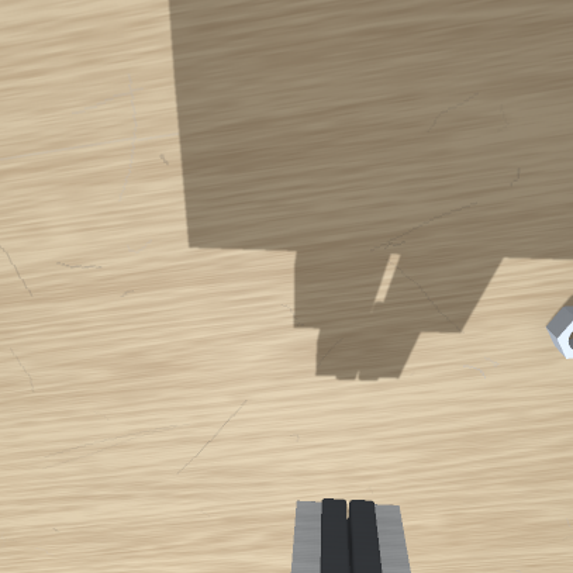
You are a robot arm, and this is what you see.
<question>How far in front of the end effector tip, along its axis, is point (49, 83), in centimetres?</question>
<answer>roughly 4.8 cm</answer>
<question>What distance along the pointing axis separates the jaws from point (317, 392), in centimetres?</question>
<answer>roughly 4.8 cm</answer>
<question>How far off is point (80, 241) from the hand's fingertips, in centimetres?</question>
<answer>roughly 12.2 cm</answer>
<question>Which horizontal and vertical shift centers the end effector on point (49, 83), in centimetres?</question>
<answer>left: 8.9 cm, then up: 11.7 cm</answer>
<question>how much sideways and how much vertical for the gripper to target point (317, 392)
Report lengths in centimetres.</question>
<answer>left: 1.0 cm, then up: 0.8 cm</answer>
